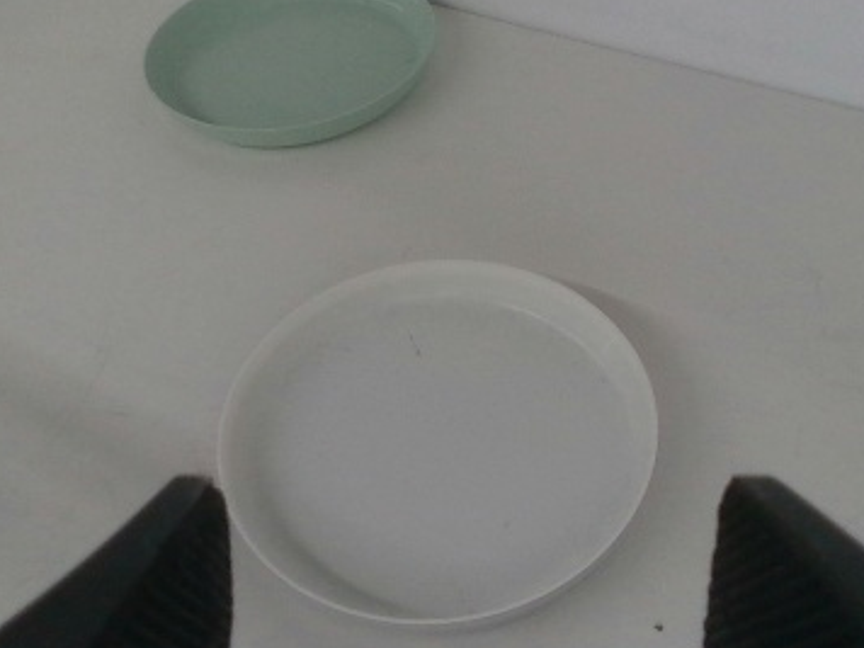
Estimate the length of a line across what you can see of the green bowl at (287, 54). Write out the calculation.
True size: about 18.1 cm
Edge pixels: (146, 72), (433, 40)
Size in pixels = sqrt((433 - 146)^2 + (72 - 40)^2) = 289 px
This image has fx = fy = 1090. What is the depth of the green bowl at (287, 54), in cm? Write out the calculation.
Distance from the camera = focal length * true size / size in pixels = 1090 * 18.1 / 289 = 68.3 cm
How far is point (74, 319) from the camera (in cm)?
56.3
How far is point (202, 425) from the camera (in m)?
0.503
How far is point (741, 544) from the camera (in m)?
0.108
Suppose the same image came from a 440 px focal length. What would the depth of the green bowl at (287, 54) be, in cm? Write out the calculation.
Distance from the camera = focal length * true size / size in pixels = 440 * 18.1 / 289 = 27.6 cm
